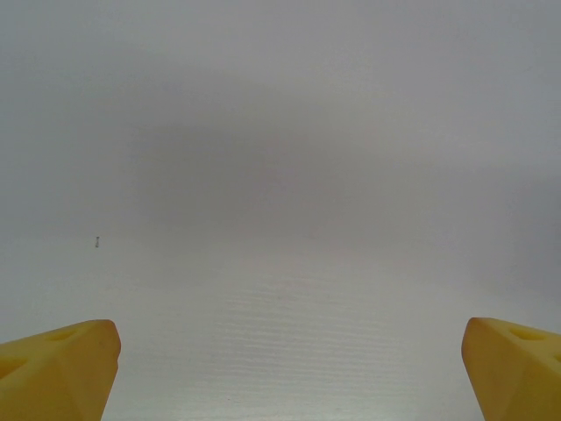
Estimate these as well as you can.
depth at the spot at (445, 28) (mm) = 252
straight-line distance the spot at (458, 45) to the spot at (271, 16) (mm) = 142
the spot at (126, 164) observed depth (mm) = 184
